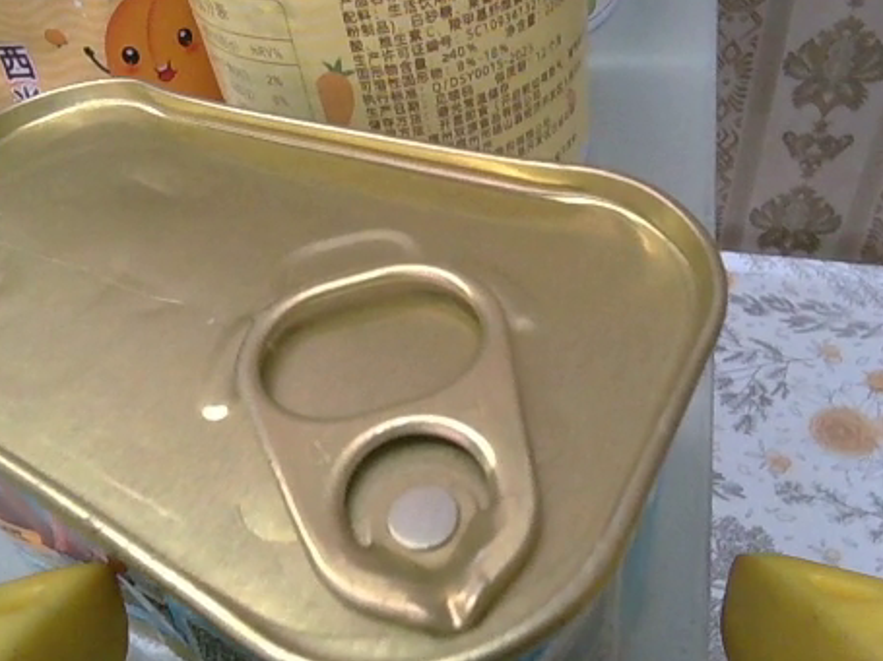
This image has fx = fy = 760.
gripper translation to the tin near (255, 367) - left by 1.5 cm, up by 3.9 cm, back by 1.2 cm
